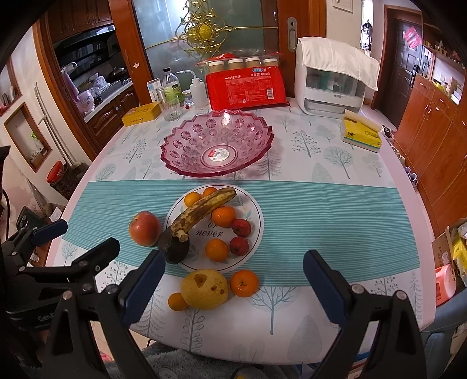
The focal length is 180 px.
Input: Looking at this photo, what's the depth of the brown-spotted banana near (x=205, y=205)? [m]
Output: 0.314 meters
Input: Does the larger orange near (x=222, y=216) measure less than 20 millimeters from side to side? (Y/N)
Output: N
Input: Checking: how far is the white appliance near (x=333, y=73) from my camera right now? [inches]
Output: 15.9 inches
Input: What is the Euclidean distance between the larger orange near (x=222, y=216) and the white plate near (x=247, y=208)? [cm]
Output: 6.7 centimeters
